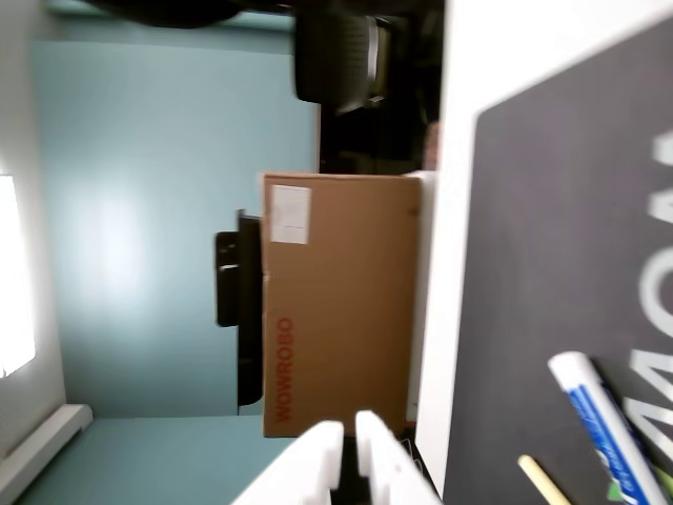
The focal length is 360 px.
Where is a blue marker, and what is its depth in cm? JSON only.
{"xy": [620, 452], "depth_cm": 15.7}
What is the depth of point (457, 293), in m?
0.337
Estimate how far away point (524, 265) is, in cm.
24.4
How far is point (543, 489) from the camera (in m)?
0.216
